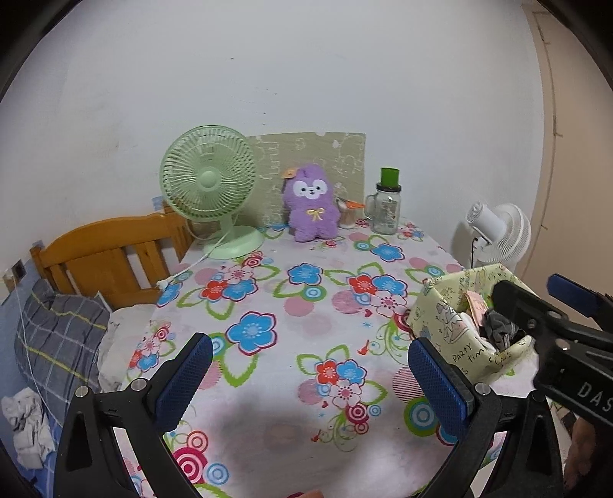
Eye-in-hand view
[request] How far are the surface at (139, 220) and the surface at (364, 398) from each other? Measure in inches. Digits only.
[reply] 30.0
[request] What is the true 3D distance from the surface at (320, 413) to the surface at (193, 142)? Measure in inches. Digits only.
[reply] 19.8
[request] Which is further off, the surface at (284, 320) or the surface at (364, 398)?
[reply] surface at (284, 320)
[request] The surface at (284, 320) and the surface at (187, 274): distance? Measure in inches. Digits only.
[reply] 11.1
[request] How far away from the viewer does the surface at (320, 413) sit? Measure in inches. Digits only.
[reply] 9.5
